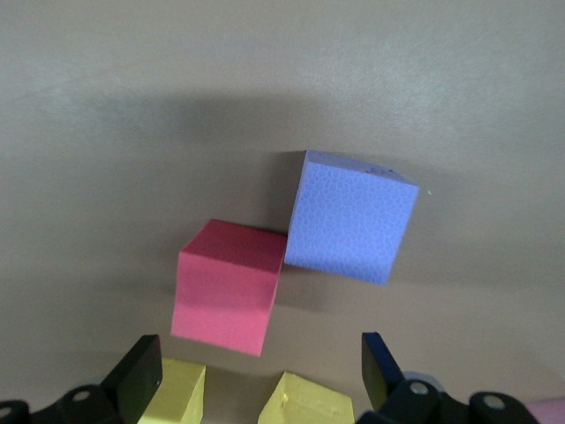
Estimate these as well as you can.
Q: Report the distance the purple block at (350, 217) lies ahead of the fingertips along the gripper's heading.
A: 24 mm
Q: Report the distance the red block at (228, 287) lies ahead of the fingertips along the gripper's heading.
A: 40 mm
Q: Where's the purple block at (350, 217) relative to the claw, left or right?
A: right
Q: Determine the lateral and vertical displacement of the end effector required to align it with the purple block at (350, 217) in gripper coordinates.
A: right: 46 mm, up: 55 mm
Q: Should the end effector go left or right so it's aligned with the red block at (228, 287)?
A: left
